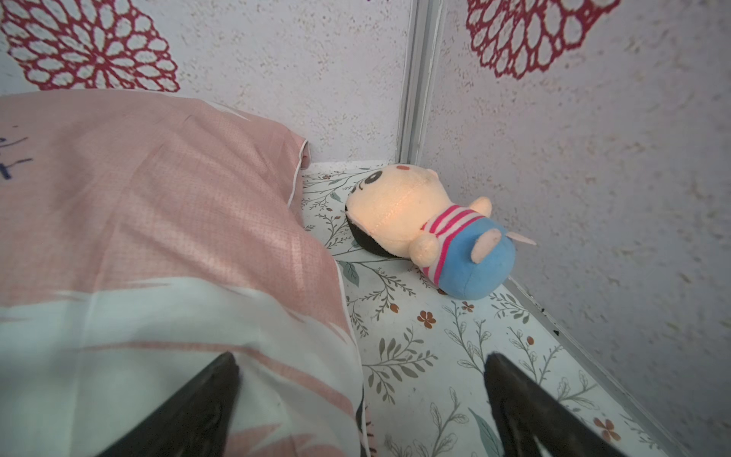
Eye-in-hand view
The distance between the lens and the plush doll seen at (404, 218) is 0.24 m.
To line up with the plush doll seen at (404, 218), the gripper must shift right.
